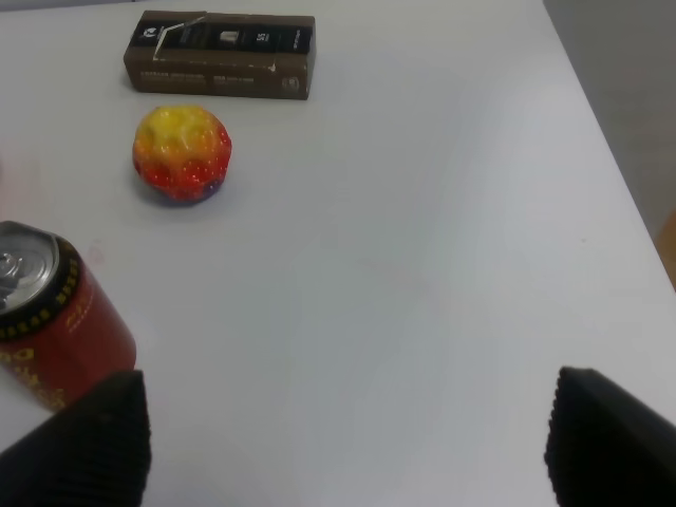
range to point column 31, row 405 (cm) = 38.7
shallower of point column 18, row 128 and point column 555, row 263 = point column 555, row 263
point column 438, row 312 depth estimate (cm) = 41.9
